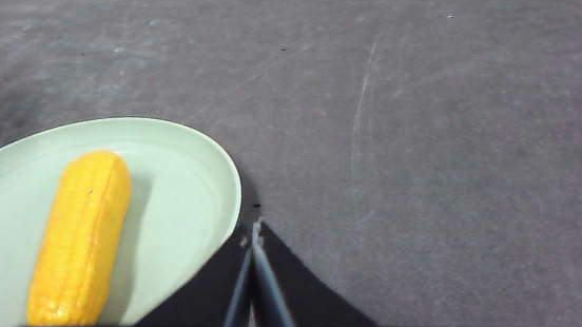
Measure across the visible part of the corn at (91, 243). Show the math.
Real span ≈ 3.8 cm
Endpoints: (46, 233), (116, 249)
Span in pixels = √((116 - 46)² + (249 - 233)²) = 72 px
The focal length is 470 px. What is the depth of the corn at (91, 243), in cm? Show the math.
Depth = focal length · real span / span in pixels = 470 · 3.8 / 72 = 24.8 cm
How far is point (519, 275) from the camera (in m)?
0.252
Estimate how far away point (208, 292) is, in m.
0.090
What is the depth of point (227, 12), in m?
0.616
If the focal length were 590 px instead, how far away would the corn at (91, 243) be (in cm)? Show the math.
Depth = focal length · real span / span in pixels = 590 · 3.8 / 72 = 31.1 cm
